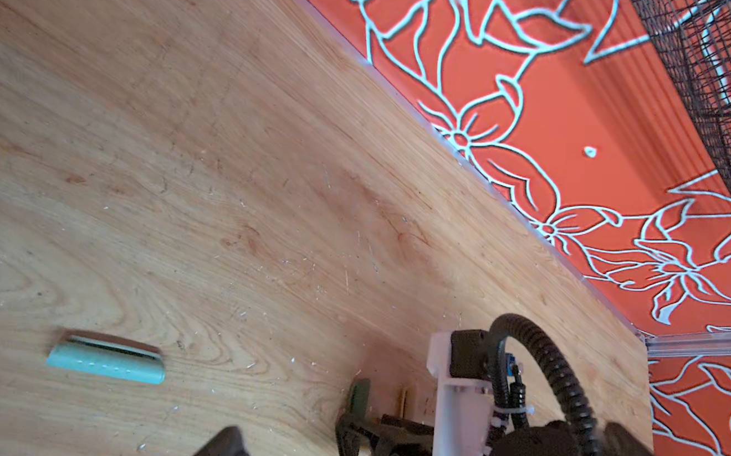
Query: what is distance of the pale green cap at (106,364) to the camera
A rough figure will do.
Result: 25 centimetres
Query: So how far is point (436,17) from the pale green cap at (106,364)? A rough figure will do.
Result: 41 centimetres
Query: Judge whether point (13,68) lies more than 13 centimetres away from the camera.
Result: yes
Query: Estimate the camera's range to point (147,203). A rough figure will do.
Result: 29 centimetres
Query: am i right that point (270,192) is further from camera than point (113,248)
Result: yes
